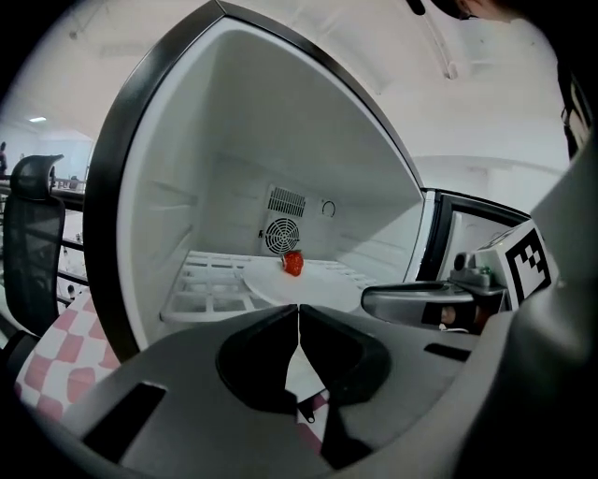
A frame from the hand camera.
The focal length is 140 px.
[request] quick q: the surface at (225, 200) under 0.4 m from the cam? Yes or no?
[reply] yes
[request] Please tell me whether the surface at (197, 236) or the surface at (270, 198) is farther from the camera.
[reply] Between the surface at (197, 236) and the surface at (270, 198), the greater distance from the camera belongs to the surface at (270, 198).
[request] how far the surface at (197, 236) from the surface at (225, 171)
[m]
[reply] Straight-line distance, the surface at (197, 236) to the surface at (225, 171): 0.121 m.
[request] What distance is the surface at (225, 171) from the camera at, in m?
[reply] The camera is separated from the surface at (225, 171) by 0.215 m.
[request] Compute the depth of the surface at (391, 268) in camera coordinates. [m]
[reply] Seen from the camera, the surface at (391, 268) lies at a depth of 0.260 m.
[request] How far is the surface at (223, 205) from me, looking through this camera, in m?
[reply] The image puts the surface at (223, 205) at a depth of 0.226 m.
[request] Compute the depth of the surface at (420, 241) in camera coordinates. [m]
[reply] The distance from the camera to the surface at (420, 241) is 0.224 m.
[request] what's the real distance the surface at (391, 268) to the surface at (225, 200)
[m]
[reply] Between the surface at (391, 268) and the surface at (225, 200), the distance is 0.350 m.
